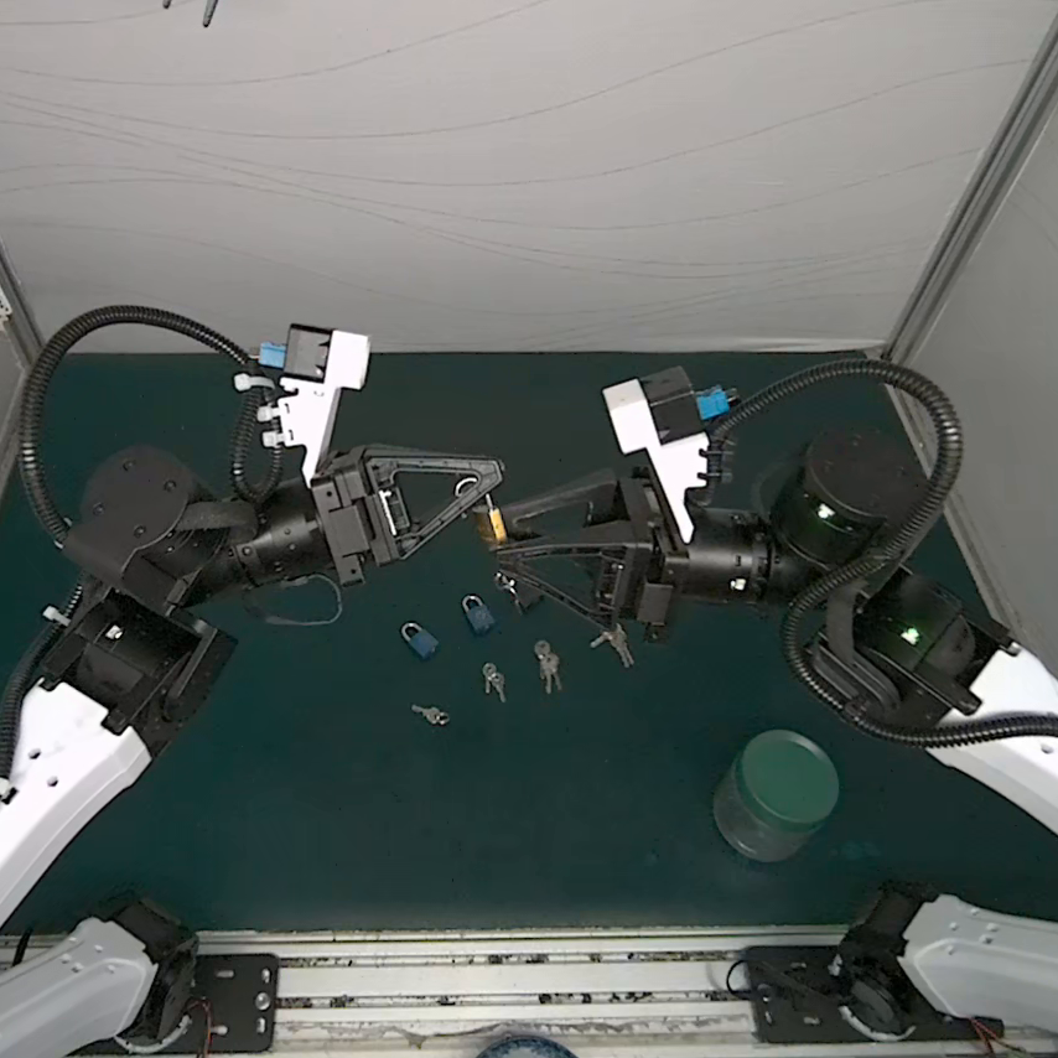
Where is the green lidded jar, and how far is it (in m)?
(783, 788), 0.767 m
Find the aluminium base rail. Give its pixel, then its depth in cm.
(341, 996), 76.4 cm
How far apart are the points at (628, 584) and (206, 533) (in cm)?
23.1
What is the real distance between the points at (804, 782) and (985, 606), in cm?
40.5
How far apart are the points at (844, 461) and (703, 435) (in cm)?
7.2
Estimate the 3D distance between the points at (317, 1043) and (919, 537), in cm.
63.0
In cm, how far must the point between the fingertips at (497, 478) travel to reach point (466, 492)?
2.0
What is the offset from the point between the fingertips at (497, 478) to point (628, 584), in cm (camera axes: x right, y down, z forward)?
7.1, 5.7, -3.3
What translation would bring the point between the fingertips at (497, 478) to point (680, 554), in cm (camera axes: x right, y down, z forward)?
9.7, 4.0, -4.2
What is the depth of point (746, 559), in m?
0.519
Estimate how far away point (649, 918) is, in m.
0.801
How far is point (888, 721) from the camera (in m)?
0.492
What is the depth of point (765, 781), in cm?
77.4
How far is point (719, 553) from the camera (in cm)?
51.9
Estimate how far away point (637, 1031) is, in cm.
74.4
